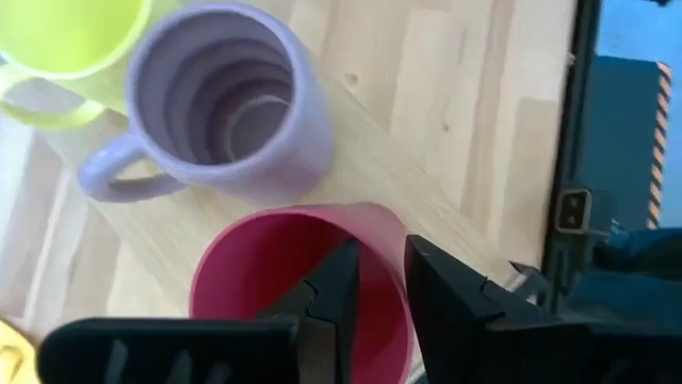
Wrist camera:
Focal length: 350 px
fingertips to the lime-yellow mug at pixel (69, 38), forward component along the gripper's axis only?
12.0 cm.
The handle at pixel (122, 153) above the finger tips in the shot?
Yes.
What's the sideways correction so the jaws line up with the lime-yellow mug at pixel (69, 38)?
Left 17.0 cm.
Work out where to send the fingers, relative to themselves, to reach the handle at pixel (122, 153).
Left 11.1 cm, up 2.0 cm and forward 5.6 cm.
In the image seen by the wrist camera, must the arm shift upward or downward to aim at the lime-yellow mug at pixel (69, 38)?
Up.
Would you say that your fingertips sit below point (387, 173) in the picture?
Yes.
